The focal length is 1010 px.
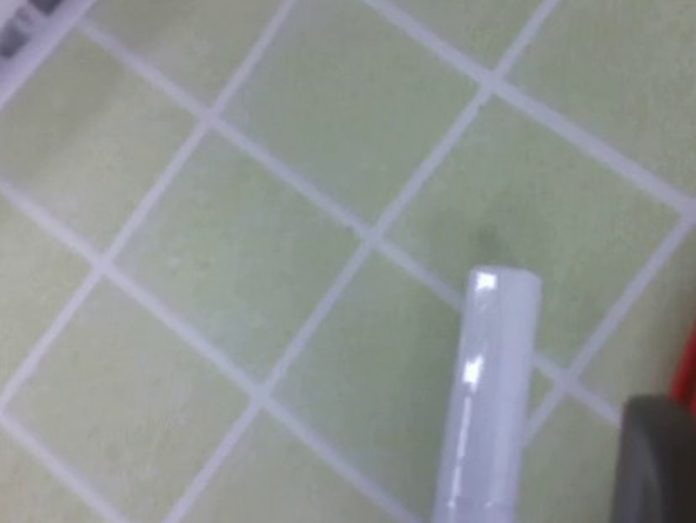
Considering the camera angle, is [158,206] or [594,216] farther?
[158,206]

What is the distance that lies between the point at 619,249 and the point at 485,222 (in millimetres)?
27

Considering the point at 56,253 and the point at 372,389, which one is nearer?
the point at 372,389

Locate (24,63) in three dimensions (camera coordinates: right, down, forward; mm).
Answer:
(-74, -45, 236)

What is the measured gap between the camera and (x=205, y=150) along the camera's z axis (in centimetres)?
22.2

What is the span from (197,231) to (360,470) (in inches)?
2.45

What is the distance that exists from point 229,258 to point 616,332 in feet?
0.266

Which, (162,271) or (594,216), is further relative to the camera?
(162,271)

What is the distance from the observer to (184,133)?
0.224 meters

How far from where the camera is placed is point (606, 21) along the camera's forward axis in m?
0.203

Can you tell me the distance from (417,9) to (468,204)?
4.4 cm

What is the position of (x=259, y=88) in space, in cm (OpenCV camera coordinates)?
(-1.9, -3.8, 22.1)

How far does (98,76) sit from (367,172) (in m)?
0.068

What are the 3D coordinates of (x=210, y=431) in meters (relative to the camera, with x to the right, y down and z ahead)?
(-0.028, 0.035, 0.211)

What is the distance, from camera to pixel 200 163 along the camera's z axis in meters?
0.222

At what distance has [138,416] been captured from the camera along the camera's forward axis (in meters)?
0.216

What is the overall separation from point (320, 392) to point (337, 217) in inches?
1.43

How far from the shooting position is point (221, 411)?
0.211 m

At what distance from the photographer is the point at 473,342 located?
190 millimetres

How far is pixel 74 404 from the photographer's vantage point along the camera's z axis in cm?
22.1

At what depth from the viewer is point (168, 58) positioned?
0.748ft
